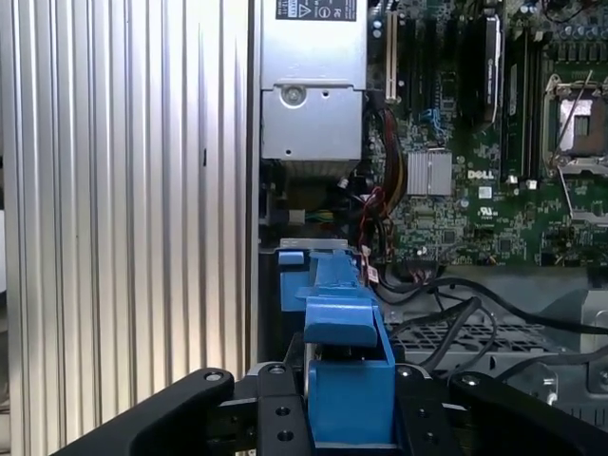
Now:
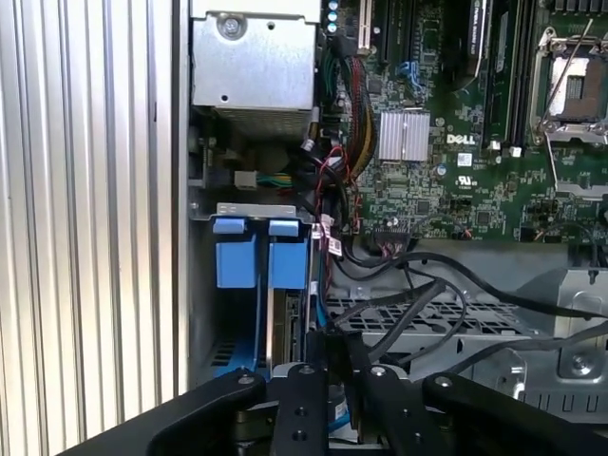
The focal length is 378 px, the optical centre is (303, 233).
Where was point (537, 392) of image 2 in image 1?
[568, 407]
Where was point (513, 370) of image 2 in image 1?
[545, 381]
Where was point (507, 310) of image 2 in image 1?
[534, 330]
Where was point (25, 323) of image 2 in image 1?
[86, 350]
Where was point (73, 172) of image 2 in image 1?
[133, 212]
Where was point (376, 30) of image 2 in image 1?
[401, 83]
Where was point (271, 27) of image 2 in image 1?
[325, 94]
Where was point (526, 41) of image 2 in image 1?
[534, 87]
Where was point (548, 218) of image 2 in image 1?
[566, 244]
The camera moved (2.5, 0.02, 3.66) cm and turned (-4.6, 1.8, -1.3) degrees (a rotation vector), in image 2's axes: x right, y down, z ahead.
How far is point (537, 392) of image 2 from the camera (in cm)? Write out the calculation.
In image 1: (568, 407)
Lens distortion: small
Corrected for the turn = (568, 407) rotated by (4.6, -1.8, 1.3) degrees = (539, 374)
Parallax in y = 374 − 392 = -18 px
Pixels from centre = 374 − 233 = 141 px
Depth = (focal length × move down − pixels from centre × move ahead) / parallax = (378 × 0.02 − 141 × 3.66) / (-18) = (7.56 − 516.06) / (-18) = -508.5 / (-18) = 28.2 cm
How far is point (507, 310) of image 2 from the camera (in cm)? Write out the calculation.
In image 1: (534, 330)
Lens distortion: small
Corrected for the turn = (534, 330) rotated by (4.6, -1.8, 1.3) degrees = (512, 302)
Parallax in y = 302 − 310 = -8 px, too small to triangulate
Estimated depth ≈ 33.3 cm
